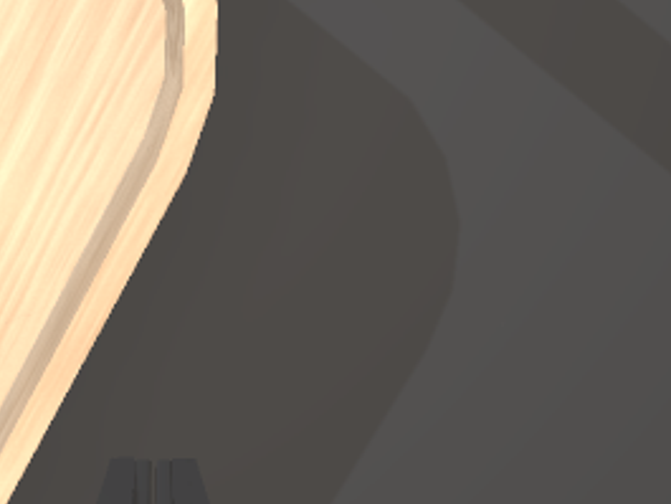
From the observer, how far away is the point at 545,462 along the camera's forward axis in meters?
0.25

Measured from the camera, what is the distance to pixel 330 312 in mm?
225

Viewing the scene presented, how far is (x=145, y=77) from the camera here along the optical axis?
194 mm

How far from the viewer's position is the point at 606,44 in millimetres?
227

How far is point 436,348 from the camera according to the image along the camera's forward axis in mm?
236

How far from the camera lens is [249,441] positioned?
0.749 feet

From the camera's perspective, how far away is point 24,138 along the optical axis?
0.620 ft

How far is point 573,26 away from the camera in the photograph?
0.733 ft
